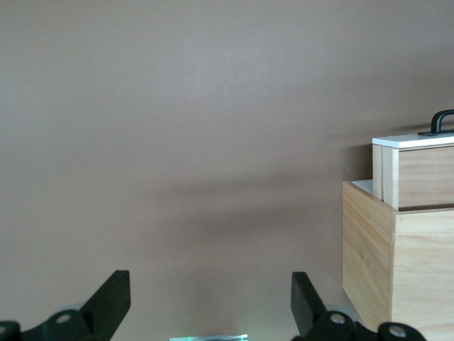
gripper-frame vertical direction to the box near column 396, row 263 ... Down
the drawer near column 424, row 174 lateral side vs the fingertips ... Right
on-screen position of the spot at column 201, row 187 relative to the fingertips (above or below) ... Above
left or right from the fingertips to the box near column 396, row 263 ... Right
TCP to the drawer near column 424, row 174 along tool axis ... 28.7 centimetres
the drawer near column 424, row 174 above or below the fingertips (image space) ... Above
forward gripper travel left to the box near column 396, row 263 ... 22.4 centimetres
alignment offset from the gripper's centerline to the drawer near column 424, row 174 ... Right: 33.0 centimetres / up: 3.6 centimetres
